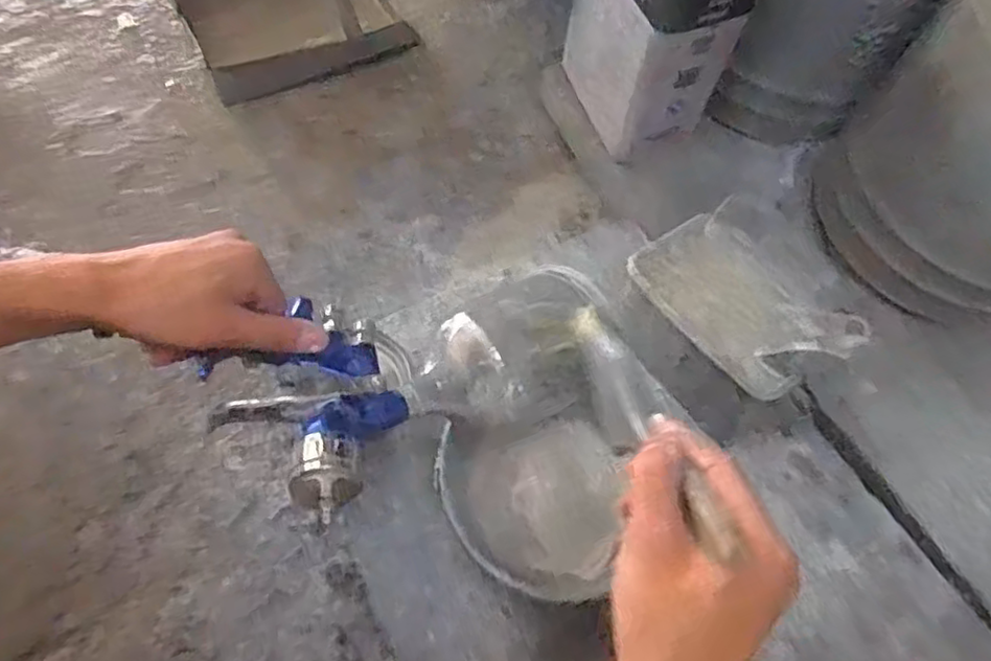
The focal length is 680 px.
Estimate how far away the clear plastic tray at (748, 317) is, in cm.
52.9
